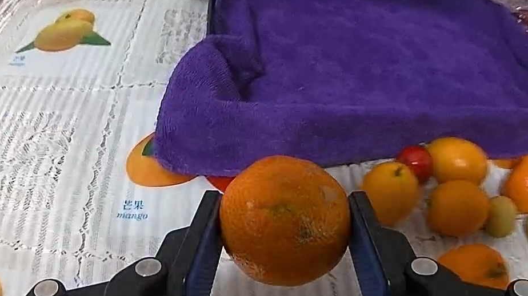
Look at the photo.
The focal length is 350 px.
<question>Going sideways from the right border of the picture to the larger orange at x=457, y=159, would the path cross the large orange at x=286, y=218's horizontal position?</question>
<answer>no</answer>
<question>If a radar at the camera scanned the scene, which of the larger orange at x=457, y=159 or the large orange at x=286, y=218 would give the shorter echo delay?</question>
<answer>the large orange</answer>
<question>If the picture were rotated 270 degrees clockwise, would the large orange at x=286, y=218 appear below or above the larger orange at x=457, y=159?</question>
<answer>below</answer>
